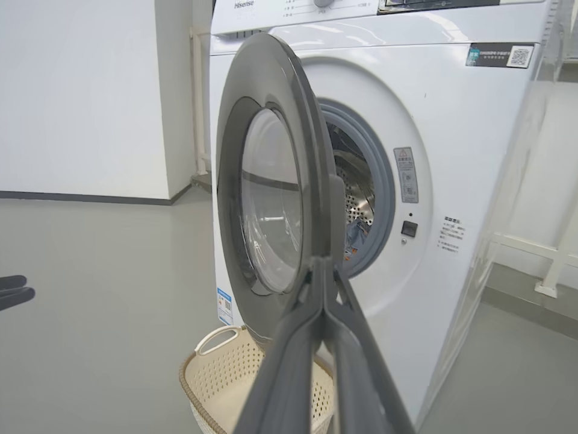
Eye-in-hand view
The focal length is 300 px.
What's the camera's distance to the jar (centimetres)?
I can't answer that: there isn't a jar in the photo.
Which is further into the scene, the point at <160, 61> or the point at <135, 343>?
The point at <160, 61> is further away.
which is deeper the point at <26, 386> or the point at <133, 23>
My answer is the point at <133, 23>.
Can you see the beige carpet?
No.
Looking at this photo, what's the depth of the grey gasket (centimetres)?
Roughly 43.4 centimetres from the viewpoint.
